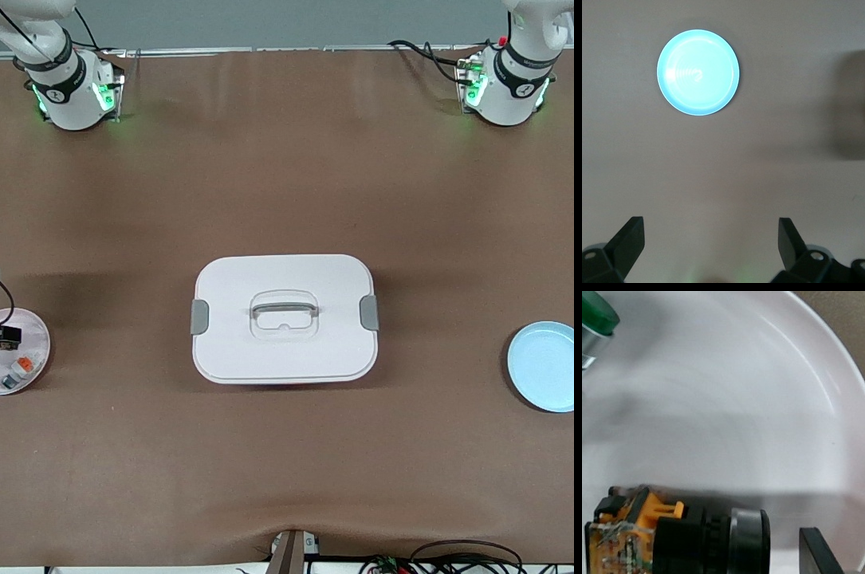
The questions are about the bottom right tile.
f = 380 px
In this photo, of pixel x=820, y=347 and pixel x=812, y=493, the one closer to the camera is pixel x=820, y=347.
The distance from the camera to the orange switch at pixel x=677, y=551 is 13.8 cm.
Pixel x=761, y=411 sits 14.5 cm from the camera.
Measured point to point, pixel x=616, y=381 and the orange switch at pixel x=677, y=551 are 6.7 cm apart.
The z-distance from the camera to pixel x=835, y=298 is 13.5 cm.
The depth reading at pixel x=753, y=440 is 15.0 cm.
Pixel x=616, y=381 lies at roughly 14.2 cm from the camera.
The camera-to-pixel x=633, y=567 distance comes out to 14.0 cm.
